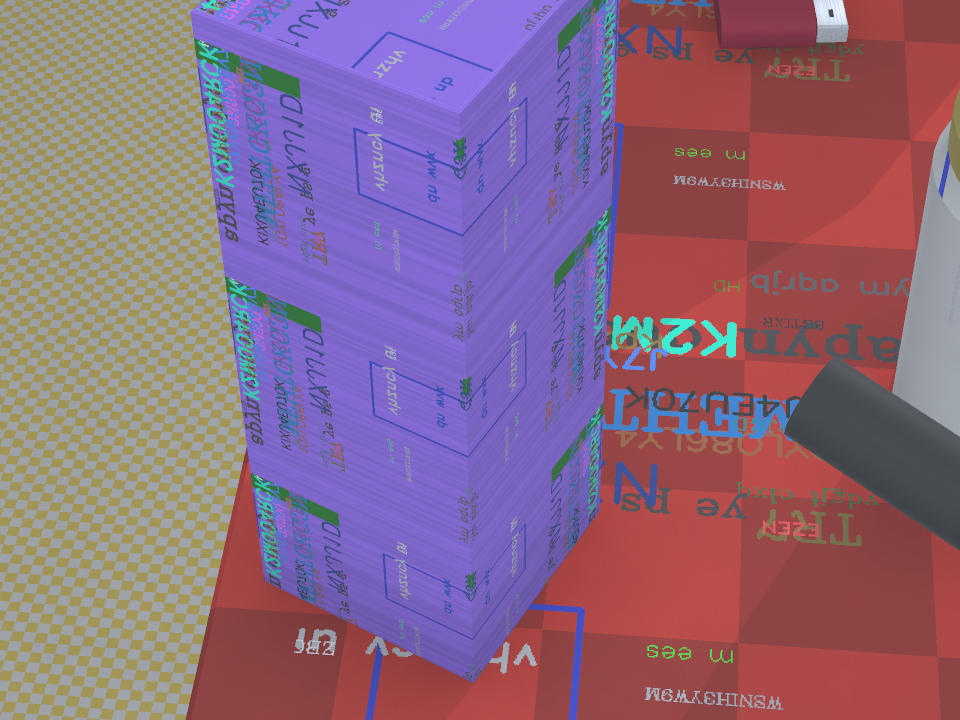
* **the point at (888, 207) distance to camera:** 76.7 cm
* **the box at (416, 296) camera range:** 53.3 cm
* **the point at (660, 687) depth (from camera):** 63.2 cm
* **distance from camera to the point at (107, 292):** 184.8 cm
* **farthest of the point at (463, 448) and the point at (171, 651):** the point at (171, 651)
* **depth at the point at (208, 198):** 192.6 cm
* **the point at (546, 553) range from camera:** 64.6 cm
